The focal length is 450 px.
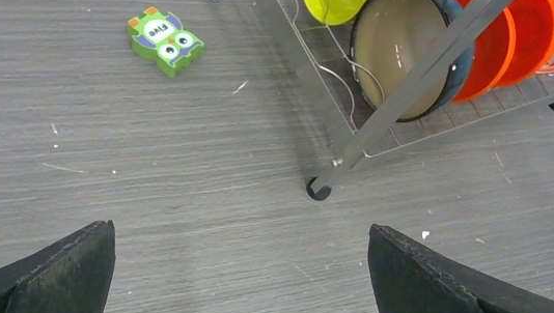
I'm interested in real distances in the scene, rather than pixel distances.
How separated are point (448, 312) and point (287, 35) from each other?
38.2 cm

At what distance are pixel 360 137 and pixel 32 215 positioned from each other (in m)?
0.271

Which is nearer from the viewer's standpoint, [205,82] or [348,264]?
[348,264]

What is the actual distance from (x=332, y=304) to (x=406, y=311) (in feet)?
0.964

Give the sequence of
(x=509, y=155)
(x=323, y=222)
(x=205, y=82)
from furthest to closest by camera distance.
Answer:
(x=509, y=155) > (x=205, y=82) > (x=323, y=222)

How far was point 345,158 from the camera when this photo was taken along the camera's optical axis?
0.377 metres

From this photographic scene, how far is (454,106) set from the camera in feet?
1.800

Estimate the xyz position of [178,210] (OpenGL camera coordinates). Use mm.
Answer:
(-87, -48, -390)

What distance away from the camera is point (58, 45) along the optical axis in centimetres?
42.9

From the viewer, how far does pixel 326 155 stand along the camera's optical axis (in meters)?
0.464

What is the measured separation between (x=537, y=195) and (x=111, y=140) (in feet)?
1.542

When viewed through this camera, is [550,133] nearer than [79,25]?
No

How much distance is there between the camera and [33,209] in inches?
13.85

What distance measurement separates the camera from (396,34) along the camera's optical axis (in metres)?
0.423

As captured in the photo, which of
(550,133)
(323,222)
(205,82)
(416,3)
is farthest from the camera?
(550,133)

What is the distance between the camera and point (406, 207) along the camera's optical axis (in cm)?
46.5

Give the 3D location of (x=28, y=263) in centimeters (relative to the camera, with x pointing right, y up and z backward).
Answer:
(-5.8, -2.5, -10.0)

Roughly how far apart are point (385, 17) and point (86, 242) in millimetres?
372

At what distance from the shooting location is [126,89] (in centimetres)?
42.9

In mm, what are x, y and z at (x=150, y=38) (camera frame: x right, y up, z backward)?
(-125, 116, -442)

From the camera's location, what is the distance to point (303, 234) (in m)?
0.416

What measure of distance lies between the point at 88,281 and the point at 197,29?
1.340 ft

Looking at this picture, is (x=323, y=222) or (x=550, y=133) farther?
(x=550, y=133)
